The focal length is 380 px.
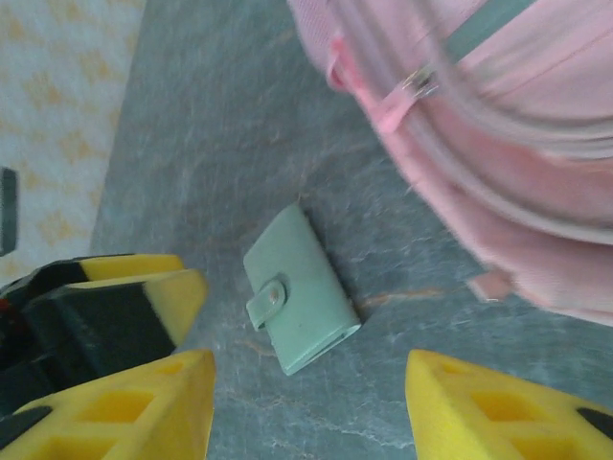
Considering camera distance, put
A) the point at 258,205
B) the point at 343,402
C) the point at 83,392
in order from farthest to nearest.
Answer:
the point at 258,205, the point at 343,402, the point at 83,392

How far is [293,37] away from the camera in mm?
341

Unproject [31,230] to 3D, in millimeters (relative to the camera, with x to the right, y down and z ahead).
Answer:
(-453, 6, 602)

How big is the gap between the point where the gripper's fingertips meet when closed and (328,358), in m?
0.175

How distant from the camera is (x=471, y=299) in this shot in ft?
0.667

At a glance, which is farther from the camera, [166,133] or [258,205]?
[166,133]

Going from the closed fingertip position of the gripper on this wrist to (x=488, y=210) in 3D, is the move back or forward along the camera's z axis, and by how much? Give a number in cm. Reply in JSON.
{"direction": "forward", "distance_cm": 5.2}

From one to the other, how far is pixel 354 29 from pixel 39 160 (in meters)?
0.617

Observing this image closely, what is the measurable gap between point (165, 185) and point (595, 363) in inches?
17.29

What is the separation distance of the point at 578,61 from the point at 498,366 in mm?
147

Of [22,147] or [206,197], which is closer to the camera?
[206,197]

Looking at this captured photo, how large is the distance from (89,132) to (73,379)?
0.605 m

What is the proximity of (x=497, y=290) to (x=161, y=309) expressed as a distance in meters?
0.144

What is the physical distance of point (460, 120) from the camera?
14.5 cm

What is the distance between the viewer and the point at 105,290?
16.3 centimetres

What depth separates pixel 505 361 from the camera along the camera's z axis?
0.188 metres

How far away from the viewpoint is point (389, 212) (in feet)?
0.807

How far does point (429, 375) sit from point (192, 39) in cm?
51.4

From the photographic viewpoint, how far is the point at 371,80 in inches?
7.18

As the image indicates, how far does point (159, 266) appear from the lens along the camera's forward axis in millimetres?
255

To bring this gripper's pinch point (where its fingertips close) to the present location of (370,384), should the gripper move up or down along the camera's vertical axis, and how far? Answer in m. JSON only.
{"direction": "down", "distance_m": 0.064}

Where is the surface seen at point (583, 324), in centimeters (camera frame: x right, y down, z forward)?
(12.5, 4.4, 16.9)

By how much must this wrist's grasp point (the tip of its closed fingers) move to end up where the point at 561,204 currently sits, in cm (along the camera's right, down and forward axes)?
(8.3, -4.3, 3.0)

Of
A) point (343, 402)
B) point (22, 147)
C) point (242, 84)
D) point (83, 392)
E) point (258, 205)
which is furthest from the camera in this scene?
point (22, 147)

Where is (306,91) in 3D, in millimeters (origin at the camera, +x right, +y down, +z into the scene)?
(-3, -115, 318)

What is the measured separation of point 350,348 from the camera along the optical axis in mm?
248

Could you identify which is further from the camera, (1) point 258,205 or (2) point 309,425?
(1) point 258,205
